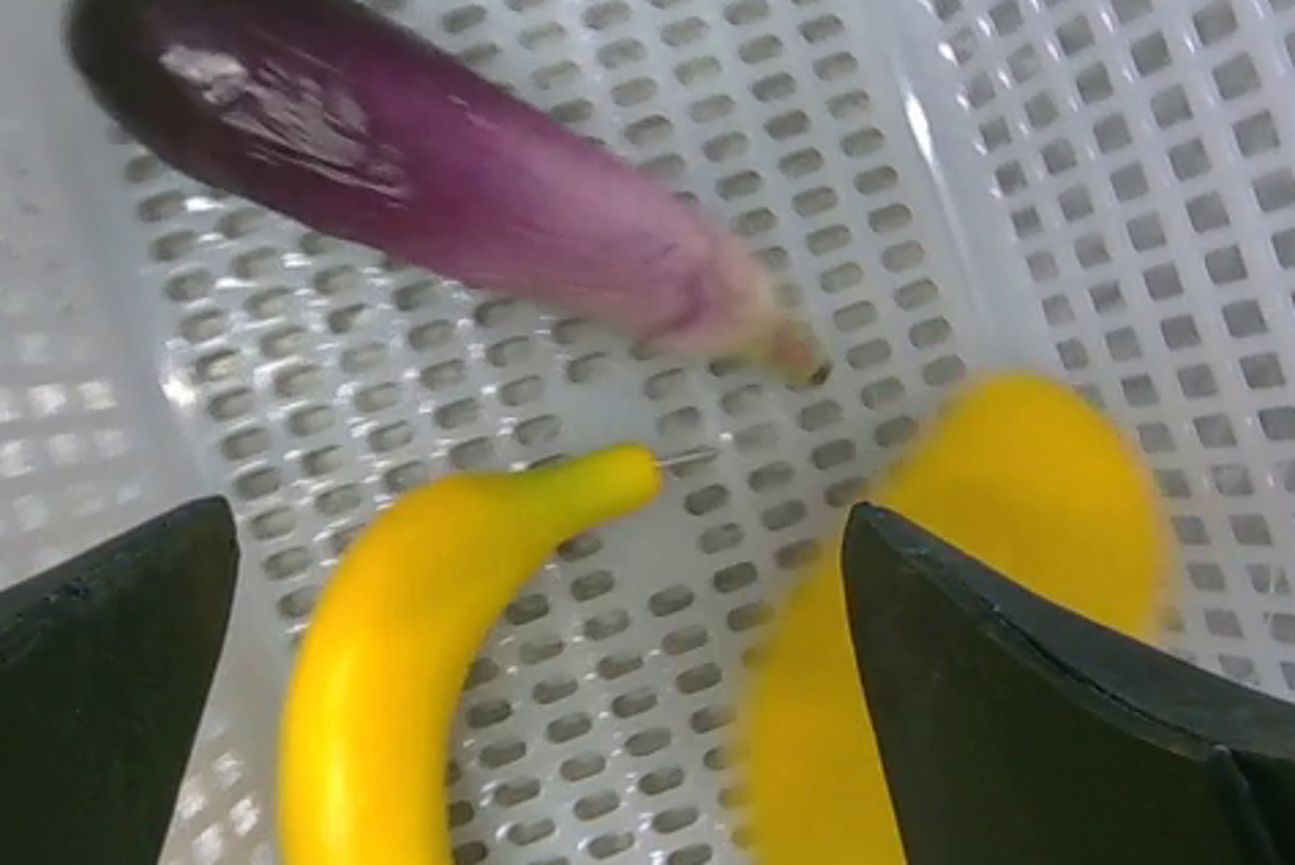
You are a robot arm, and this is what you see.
### Sweeping the purple eggplant closer to the yellow fruit seen at (x=1021, y=476): fingers go on which side of the purple eggplant, right or left, in the camera view?
left

### So that the arms' paths don't cross, which object should the right-hand arm in the image handle, the yellow fruit seen at (x=1021, y=476) or the yellow banana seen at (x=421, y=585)?
the yellow fruit

### Would the yellow banana be in the half of this photo touching the neighbouring image if the neighbour went on the right?
no

### Would a small pan to the left move the purple eggplant closer to the edge of the picture?
no

